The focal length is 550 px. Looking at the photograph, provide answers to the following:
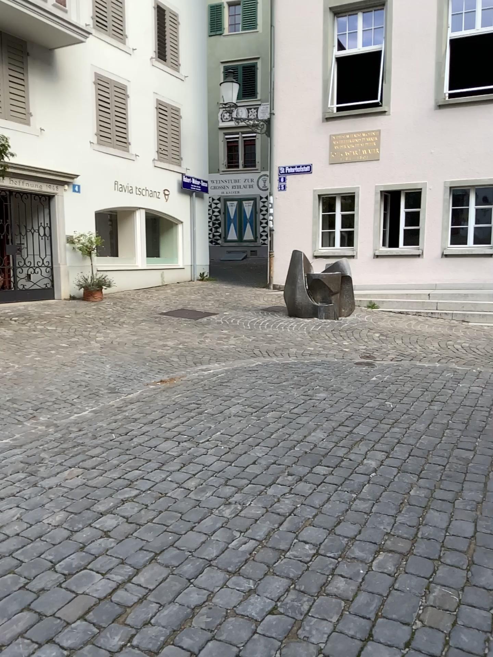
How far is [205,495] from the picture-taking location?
3.06m

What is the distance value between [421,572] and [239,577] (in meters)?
0.79

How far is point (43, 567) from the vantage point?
2.38 meters

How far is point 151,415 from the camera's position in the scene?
176 inches

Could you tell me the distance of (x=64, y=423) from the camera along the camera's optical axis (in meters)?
4.27

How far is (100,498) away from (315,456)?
1.40m

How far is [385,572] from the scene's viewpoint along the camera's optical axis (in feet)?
7.70

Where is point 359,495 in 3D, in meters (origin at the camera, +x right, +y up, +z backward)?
(0.63, -0.94, -3.05)

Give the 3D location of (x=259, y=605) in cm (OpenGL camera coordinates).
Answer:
(5, -109, -212)

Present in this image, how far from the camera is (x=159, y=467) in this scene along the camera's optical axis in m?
3.44

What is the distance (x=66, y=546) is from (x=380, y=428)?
248cm

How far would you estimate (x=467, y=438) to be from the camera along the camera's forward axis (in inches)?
155

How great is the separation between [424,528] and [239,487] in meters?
1.03

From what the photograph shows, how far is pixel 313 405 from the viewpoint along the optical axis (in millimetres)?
4762

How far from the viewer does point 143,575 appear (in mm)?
2314

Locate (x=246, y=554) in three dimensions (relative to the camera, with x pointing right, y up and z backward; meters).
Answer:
(0.00, -1.03, -2.47)
